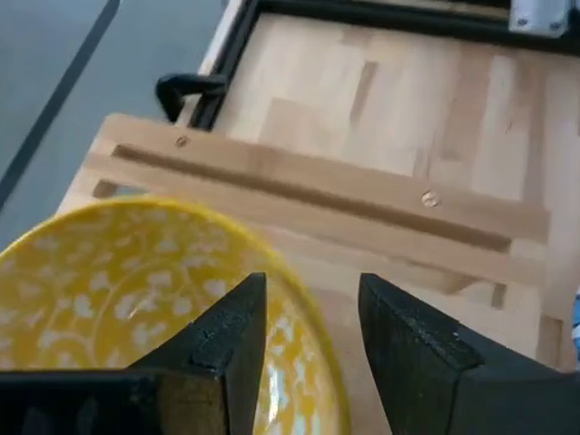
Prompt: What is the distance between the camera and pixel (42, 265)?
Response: 11.9 centimeters

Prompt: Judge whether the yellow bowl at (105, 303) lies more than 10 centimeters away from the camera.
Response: yes

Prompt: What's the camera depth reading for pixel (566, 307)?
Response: 34.0 centimeters

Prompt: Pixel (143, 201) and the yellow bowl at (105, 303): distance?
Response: 4.5 centimeters

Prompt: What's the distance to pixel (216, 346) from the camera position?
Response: 6.5 centimeters

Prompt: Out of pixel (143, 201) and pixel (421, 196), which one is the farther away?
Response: pixel (421, 196)

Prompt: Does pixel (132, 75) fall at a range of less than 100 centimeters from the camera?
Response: no

